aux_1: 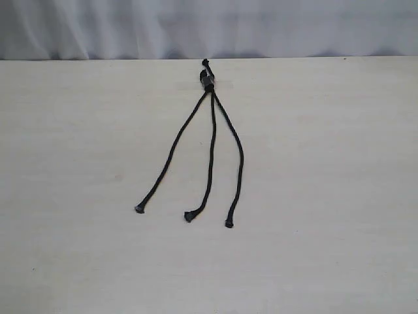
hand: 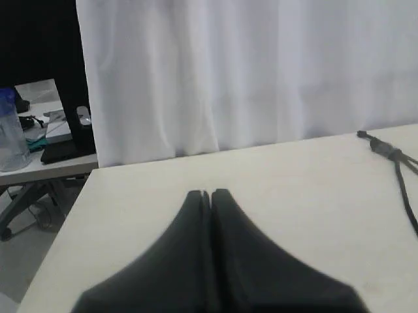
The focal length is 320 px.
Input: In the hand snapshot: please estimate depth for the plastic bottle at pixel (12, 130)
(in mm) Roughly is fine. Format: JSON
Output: {"answer_mm": 744}
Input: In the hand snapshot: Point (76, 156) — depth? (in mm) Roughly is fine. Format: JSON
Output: {"answer_mm": 774}
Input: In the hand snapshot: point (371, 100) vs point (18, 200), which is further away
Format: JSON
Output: {"answer": "point (18, 200)"}
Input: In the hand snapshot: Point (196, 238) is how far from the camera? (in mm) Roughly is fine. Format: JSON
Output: {"answer_mm": 81}
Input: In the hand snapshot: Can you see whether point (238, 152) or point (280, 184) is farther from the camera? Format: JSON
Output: {"answer": "point (238, 152)"}
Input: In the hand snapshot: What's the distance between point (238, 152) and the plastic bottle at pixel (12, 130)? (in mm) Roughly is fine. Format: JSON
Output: {"answer_mm": 517}
